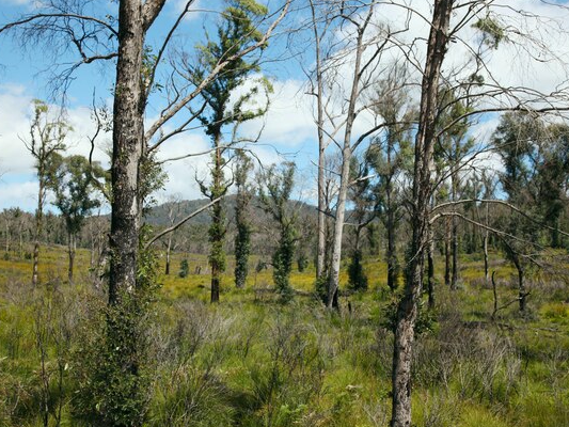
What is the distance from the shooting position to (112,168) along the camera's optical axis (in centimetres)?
500

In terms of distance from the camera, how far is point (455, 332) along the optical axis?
9094 mm

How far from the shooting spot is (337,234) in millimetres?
13872

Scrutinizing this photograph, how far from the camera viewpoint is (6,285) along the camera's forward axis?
16888 millimetres

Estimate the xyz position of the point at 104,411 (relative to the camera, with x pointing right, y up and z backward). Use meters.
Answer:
(-1.81, -1.98, -4.45)

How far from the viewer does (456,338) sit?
855 cm

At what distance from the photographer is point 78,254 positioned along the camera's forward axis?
7517 centimetres

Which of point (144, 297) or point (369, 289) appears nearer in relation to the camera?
point (144, 297)

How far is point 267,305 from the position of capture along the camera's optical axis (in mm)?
15197

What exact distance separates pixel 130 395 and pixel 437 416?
3.19 metres

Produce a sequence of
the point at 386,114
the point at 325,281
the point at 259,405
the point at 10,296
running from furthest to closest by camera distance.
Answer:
the point at 325,281
the point at 386,114
the point at 10,296
the point at 259,405

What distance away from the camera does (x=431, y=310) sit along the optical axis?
22.6 ft

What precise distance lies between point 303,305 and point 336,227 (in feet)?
10.5

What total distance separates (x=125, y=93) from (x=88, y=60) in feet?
3.32

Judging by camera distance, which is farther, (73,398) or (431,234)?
(73,398)

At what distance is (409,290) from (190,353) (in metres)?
4.23

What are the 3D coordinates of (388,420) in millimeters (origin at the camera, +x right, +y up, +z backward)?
(1213, -2425, -5333)

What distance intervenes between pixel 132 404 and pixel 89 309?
3.89 ft

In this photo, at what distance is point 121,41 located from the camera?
5.05 metres

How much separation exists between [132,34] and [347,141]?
9.71 metres

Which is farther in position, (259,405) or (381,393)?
(259,405)

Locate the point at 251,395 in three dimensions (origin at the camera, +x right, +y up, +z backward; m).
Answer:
(-0.48, -2.64, -6.52)

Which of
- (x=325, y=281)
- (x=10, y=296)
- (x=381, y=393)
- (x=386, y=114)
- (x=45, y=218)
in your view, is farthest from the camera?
(x=45, y=218)
